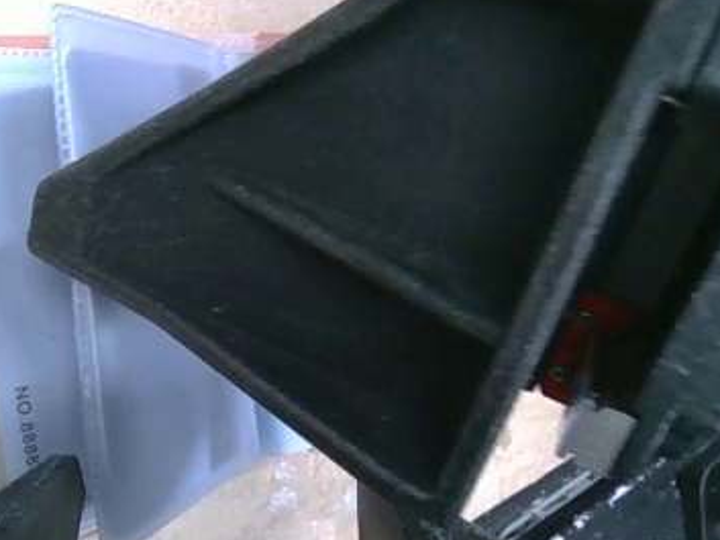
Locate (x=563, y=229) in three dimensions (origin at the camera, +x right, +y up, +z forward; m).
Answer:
(0.020, 0.004, 0.081)

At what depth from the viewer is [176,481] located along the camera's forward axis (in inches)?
6.73

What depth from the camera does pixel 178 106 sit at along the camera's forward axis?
0.11 m

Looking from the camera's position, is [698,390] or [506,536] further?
[506,536]

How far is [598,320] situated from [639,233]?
1.2 centimetres

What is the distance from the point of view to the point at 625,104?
0.254 ft

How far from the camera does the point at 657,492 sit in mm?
339

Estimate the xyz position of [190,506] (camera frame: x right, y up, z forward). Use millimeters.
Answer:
(-39, -54, 175)

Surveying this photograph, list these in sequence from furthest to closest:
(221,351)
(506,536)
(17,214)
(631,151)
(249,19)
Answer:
(506,536) → (249,19) → (17,214) → (221,351) → (631,151)

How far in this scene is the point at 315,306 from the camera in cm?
10.7

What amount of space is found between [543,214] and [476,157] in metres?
0.01

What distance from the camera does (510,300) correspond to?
0.09m

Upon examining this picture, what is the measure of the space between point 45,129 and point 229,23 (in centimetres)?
5.6

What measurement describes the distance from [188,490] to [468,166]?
111mm

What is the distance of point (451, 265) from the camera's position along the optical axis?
9.8 cm

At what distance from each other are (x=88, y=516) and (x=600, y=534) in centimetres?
21.5

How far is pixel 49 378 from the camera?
0.505 feet

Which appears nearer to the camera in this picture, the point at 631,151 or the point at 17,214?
the point at 631,151

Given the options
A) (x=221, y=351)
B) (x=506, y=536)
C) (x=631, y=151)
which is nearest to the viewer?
(x=631, y=151)

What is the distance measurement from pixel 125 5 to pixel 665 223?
0.12 m

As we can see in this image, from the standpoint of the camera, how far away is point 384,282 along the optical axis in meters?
0.10

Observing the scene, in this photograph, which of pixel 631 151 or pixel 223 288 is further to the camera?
pixel 223 288

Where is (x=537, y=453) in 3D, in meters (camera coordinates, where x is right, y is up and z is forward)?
(0.062, -0.065, 0.284)
